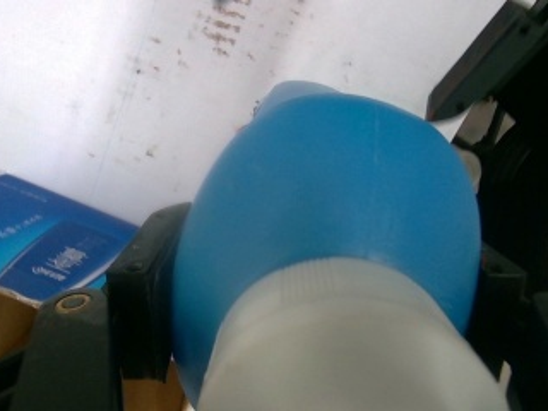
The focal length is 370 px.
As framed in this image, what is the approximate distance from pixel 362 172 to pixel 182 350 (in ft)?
0.168

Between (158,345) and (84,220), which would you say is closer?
(158,345)

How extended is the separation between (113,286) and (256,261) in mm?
29

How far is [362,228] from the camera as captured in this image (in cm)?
6.7

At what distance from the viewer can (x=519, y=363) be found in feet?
0.223

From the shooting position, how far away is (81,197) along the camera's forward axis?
0.368 metres

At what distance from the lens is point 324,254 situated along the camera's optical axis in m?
0.065

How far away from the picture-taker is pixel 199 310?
0.072 meters

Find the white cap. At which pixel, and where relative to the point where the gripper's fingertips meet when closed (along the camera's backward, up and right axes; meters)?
(348, 343), offset (0.067, -0.009, 0.005)

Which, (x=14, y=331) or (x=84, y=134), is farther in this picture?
(x=84, y=134)

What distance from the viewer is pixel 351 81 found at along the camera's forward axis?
1.132 ft

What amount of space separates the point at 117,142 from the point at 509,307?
0.352 metres

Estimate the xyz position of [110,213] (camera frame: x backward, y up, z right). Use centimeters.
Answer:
(-37.3, -0.8, -16.8)

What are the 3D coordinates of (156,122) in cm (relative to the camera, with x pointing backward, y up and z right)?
(-35.0, 7.9, -11.2)

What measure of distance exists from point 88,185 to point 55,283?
0.483ft

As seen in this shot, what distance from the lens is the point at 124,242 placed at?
1.096 feet

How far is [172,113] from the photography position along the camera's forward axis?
1.142ft

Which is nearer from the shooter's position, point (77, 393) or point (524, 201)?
point (77, 393)
